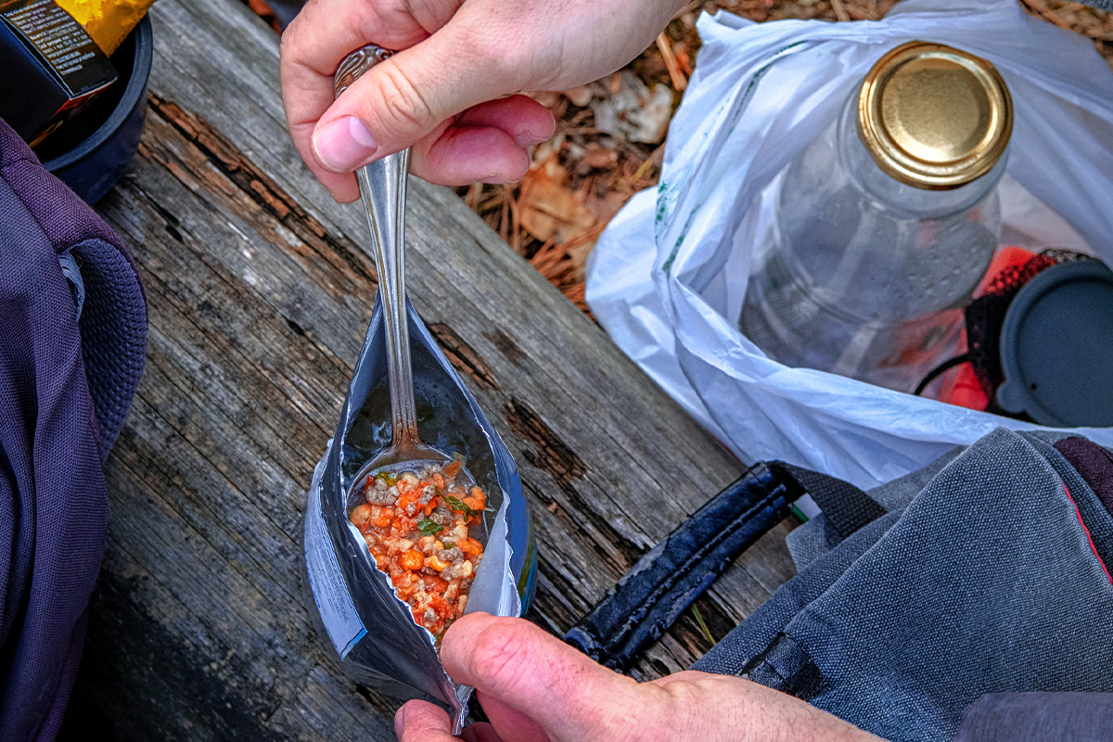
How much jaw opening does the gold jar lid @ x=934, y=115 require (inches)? Just about 2.7 inches.
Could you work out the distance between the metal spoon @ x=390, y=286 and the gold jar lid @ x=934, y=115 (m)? Straight line: 0.264 meters.
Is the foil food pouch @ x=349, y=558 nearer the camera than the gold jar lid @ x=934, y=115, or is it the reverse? Closer: the foil food pouch
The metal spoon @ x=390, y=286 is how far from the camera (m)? 0.391 meters, roughly.
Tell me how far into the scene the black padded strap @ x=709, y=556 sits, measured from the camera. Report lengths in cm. Approximately 44.2 centimeters.
